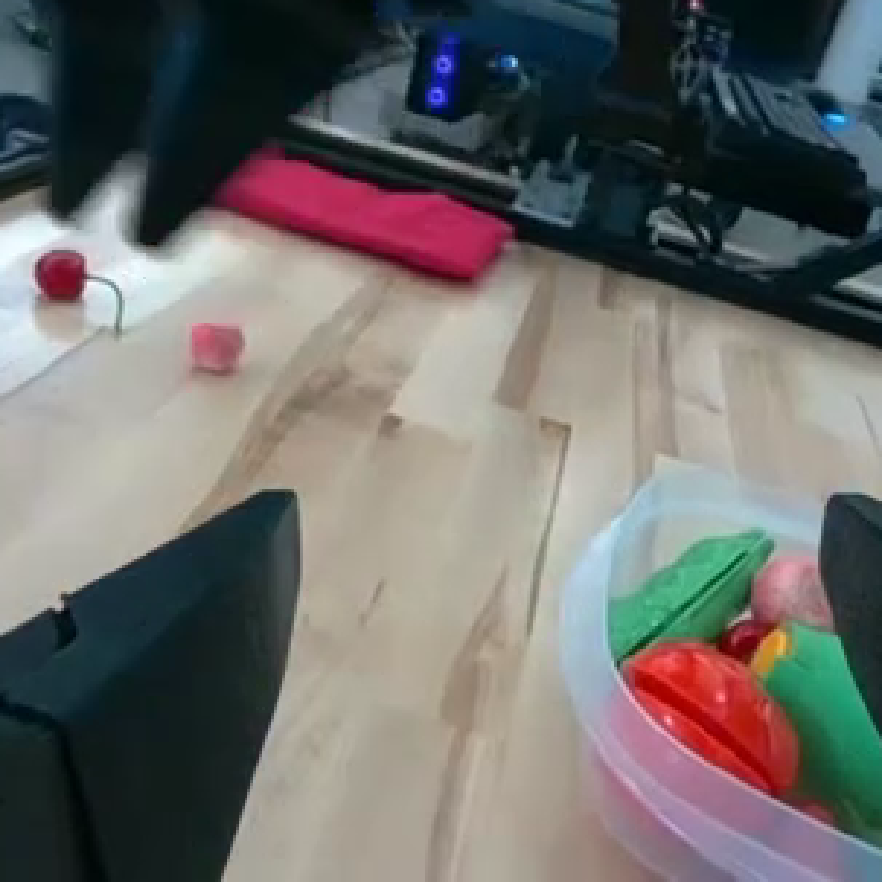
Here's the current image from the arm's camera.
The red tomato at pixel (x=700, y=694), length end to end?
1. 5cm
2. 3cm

1. 5cm

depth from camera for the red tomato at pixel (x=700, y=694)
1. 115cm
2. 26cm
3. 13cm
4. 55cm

2. 26cm

